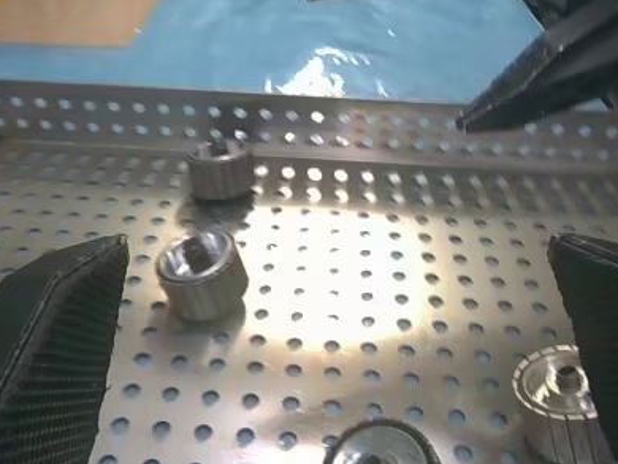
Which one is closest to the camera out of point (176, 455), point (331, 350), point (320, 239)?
point (176, 455)

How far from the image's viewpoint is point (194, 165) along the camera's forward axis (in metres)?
0.323

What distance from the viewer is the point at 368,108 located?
357mm

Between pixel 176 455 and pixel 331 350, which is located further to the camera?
pixel 331 350

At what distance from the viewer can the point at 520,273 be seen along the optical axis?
29.5 centimetres

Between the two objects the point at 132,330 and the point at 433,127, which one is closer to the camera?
the point at 132,330

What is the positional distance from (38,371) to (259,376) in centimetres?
18.2

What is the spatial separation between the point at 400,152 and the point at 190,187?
123 mm

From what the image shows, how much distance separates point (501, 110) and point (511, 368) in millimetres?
114

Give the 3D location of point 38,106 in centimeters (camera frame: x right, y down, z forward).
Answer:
(-16.6, -7.6, 36.6)

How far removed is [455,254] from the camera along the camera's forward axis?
30.5 centimetres

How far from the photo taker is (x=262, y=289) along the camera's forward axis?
11.11 inches

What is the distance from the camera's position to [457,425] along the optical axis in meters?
0.230

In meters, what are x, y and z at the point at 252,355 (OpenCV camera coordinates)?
(-0.023, 0.050, 0.251)

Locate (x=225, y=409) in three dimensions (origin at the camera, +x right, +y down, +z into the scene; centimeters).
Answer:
(-3.1, 6.6, 23.0)

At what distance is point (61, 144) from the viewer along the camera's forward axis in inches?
14.61

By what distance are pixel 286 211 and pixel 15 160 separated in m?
0.167

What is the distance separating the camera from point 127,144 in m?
0.371

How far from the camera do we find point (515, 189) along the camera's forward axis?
348mm

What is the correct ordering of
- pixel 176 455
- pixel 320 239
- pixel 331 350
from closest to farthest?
pixel 176 455 → pixel 331 350 → pixel 320 239

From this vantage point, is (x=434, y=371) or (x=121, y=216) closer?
(x=434, y=371)

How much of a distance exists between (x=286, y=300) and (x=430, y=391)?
73 mm

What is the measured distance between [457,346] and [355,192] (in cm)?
11.2
